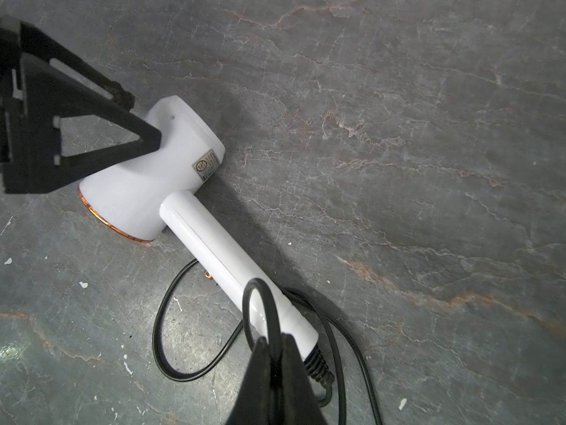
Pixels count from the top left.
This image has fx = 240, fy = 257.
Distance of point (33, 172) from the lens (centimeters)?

It's 13.0 centimeters away.

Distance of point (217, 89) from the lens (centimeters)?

It's 27.6 centimeters away.

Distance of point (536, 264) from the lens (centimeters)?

It's 19.3 centimeters away.

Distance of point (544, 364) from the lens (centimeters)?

It's 17.9 centimeters away.

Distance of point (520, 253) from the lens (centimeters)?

It's 19.6 centimeters away.

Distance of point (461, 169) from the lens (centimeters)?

It's 21.6 centimeters away.

